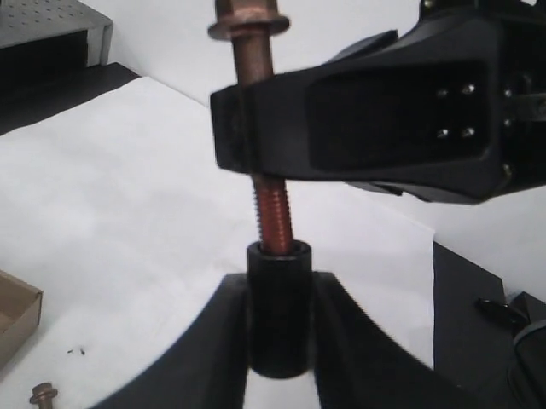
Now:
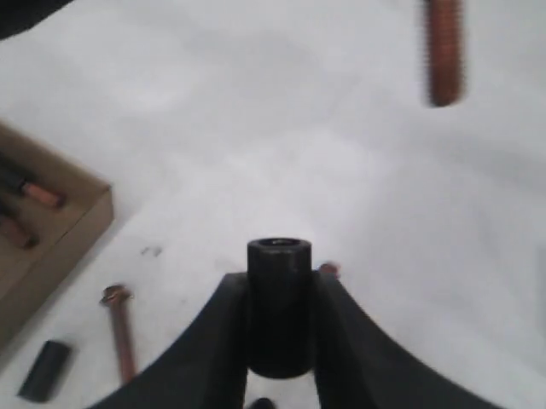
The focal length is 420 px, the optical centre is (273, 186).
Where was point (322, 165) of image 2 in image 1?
hidden
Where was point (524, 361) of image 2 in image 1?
hidden
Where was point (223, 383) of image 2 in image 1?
on the gripper
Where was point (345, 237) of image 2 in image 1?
hidden
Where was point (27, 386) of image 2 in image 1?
out of view
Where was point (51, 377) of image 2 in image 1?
out of view
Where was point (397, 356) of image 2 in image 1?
on the gripper
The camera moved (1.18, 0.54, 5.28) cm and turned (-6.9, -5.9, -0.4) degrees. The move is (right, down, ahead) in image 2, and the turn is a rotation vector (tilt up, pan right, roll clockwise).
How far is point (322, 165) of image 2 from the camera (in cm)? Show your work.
Same point in image 1: hidden, so can't triangulate
Depth ≈ 52.5 cm
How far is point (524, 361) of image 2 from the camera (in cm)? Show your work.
Same point in image 1: hidden, so can't triangulate
Depth ≈ 41.6 cm
